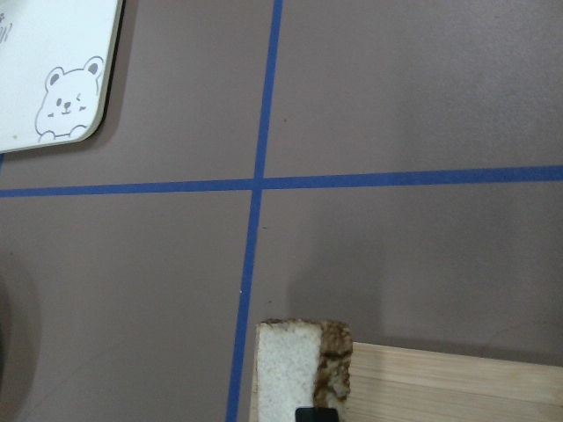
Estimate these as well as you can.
Question: Depth-wise, point x=415, y=319 or point x=346, y=81: which comes first?
Answer: I'd say point x=415, y=319.

Question: Depth-wise, point x=471, y=101 or point x=230, y=265: which comes first?
Answer: I'd say point x=471, y=101.

Question: Depth-wise, point x=166, y=251 or point x=498, y=26: which comes first?
Answer: I'd say point x=498, y=26.

Question: Let me know the depth of point x=330, y=204. Use millimetres. No need to be exact.
Answer: About 323 mm.

Question: dist point x=471, y=101 to point x=346, y=81? Use millimetres. No need to be exact.
Answer: Around 101 mm.

